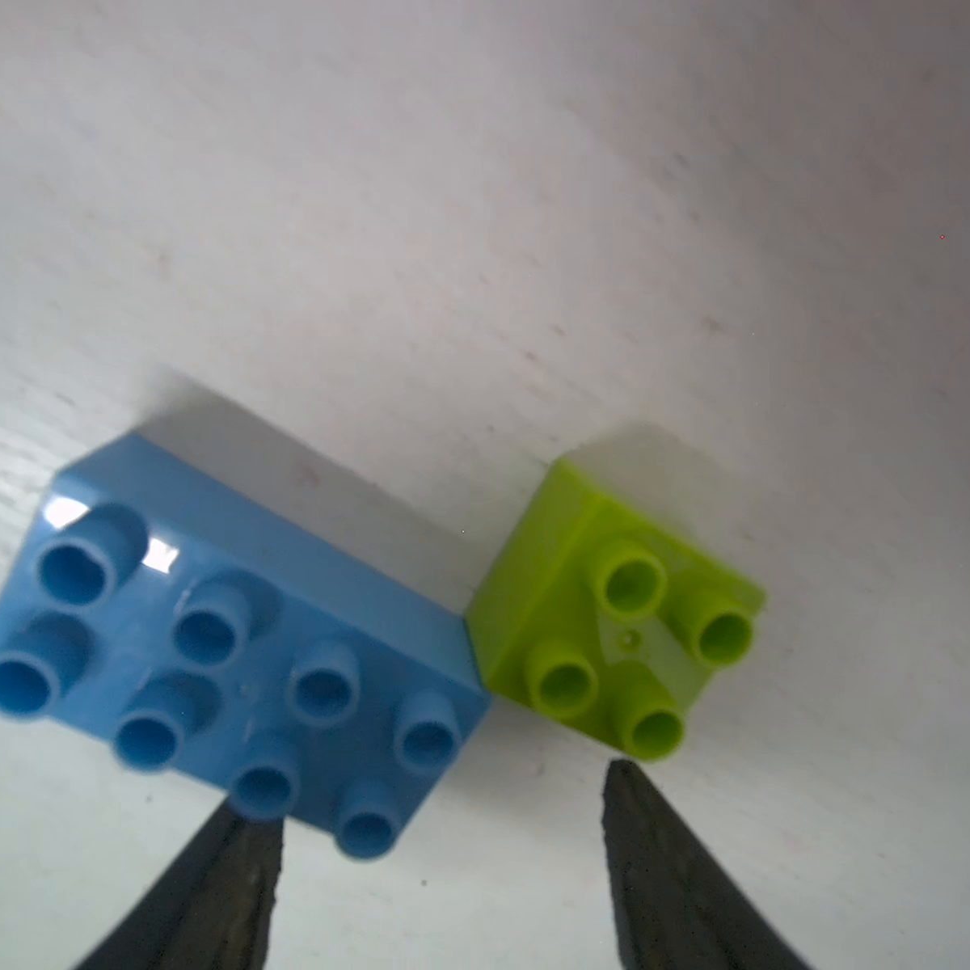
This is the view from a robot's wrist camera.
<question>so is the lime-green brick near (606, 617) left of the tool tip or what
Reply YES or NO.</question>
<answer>NO</answer>
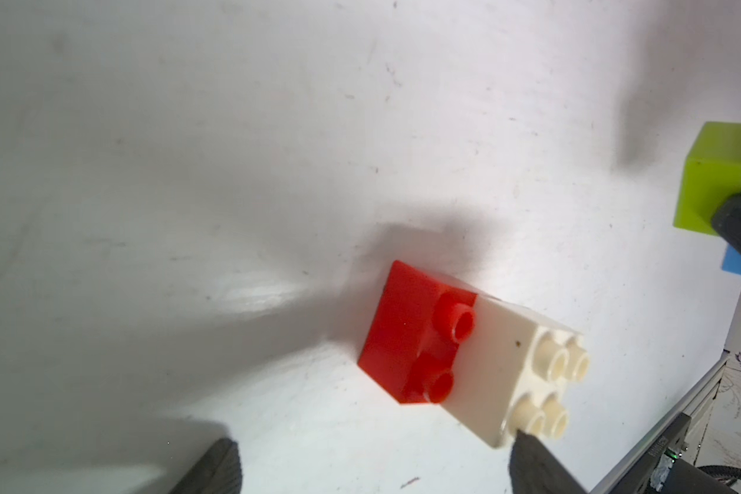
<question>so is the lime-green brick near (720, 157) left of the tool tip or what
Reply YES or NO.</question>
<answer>NO</answer>
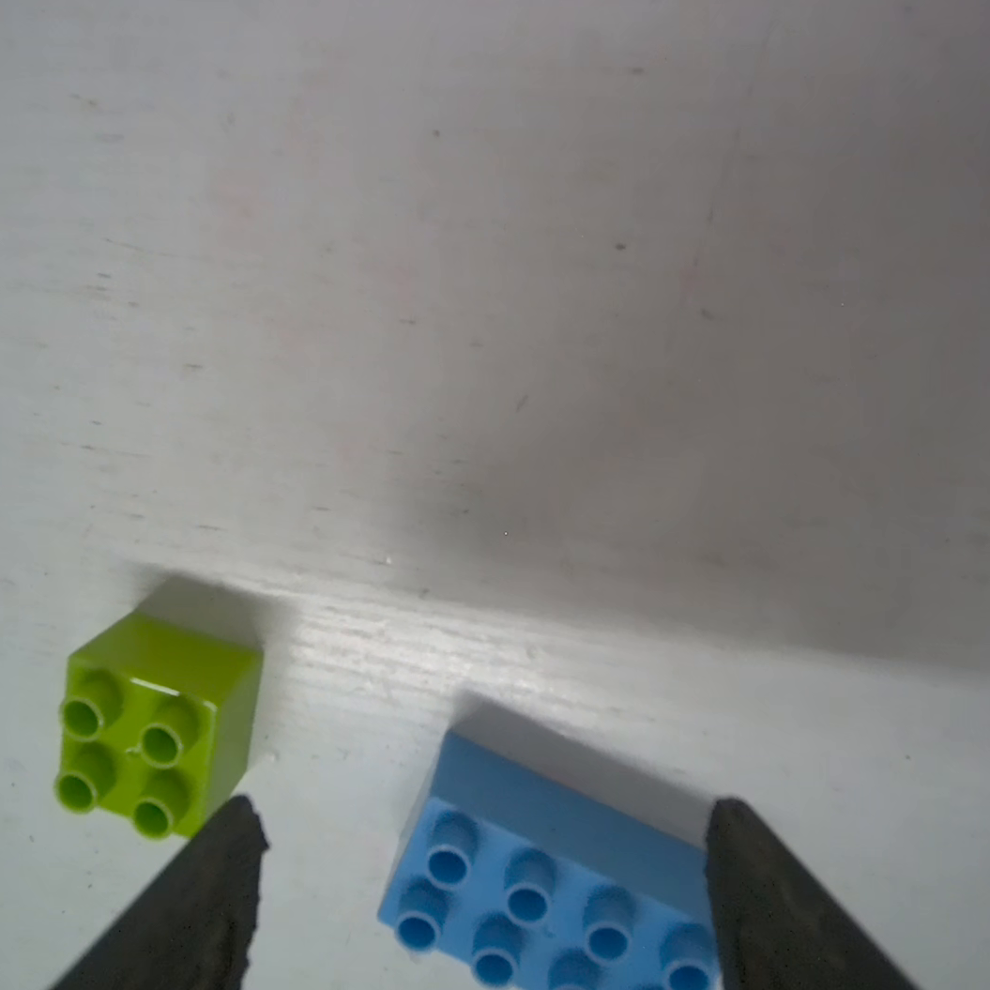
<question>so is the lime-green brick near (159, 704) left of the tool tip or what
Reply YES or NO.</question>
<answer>YES</answer>
